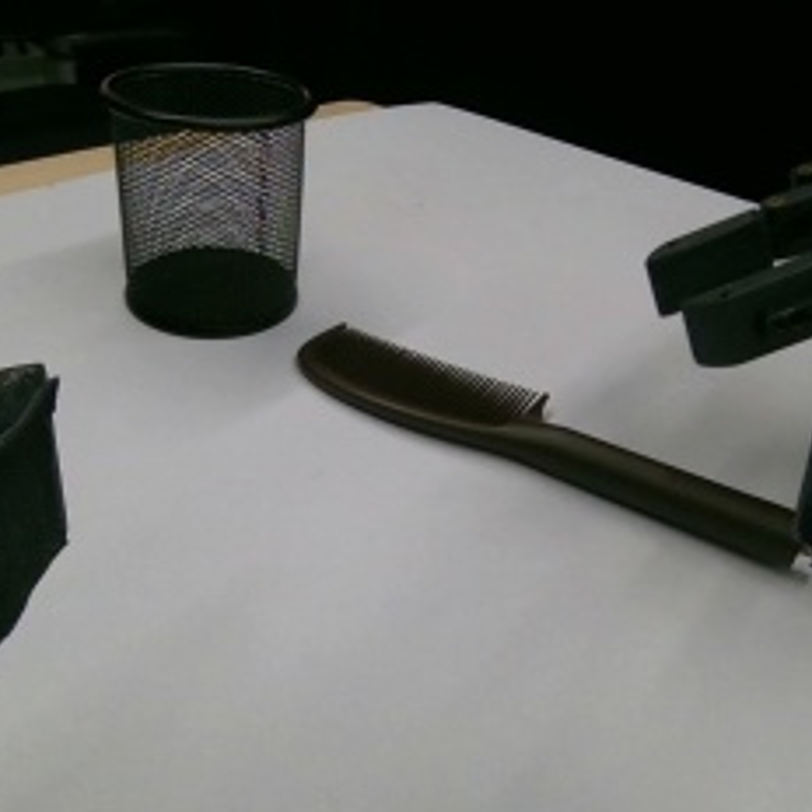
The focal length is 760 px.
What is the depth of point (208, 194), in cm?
30.6
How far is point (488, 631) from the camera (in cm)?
22.9
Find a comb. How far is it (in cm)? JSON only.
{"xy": [400, 383], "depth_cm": 32.0}
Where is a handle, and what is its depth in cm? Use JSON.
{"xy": [705, 505], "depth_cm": 26.3}
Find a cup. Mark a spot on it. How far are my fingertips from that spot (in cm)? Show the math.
Where the fingertips would meet: pixel (448, 405), depth ≈ 11.2 cm
Cup: pixel (215, 148), depth ≈ 29.4 cm
Ahead = object depth - fingertip depth = 29.4 - 11.2 = 18.2 cm
Right of the fingertips ≈ -7.4 cm
Down from the fingertips ≈ -9.6 cm
Straight-line distance = √(ahead² + right² + down²) = √(18.2² + (-7.4)² + (-9.6)²) = 21.9 cm
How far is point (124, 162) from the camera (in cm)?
31.0
